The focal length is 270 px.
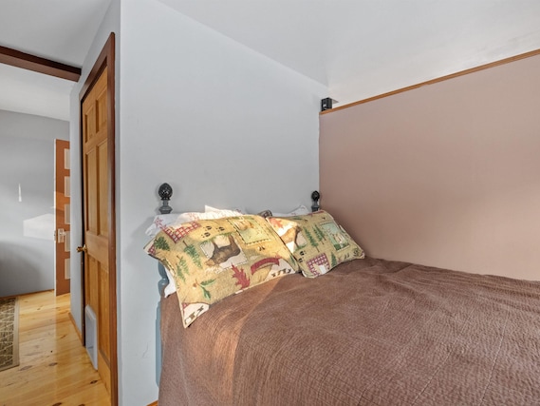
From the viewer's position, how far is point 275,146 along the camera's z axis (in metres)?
2.10

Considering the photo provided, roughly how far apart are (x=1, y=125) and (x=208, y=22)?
3375 mm

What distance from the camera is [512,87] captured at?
148 cm

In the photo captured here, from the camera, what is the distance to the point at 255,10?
61.5 inches

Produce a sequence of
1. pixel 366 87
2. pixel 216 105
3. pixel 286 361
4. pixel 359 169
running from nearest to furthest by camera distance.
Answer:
1. pixel 286 361
2. pixel 216 105
3. pixel 359 169
4. pixel 366 87

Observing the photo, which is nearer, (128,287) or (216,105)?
(128,287)

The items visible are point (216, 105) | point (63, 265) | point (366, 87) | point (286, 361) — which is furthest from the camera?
point (63, 265)

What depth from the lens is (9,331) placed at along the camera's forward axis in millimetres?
2417

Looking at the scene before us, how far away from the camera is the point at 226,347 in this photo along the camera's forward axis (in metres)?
0.91

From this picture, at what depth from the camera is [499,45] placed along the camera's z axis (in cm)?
191

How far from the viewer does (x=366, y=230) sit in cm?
210

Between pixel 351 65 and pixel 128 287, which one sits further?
pixel 351 65

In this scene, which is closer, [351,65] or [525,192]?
[525,192]

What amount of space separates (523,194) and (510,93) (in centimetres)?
57

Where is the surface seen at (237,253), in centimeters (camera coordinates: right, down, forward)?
(-15, 24, 127)

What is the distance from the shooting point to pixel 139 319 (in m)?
1.41

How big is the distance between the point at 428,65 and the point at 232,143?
5.82ft

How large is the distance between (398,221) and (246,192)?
111 cm

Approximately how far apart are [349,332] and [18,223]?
4315 mm

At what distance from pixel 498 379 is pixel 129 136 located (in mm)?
1651

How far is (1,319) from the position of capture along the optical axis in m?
2.65

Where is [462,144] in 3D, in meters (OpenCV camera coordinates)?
(1.19, -0.36, 1.65)

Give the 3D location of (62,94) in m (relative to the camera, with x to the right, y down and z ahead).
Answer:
(-2.23, -1.16, 2.89)
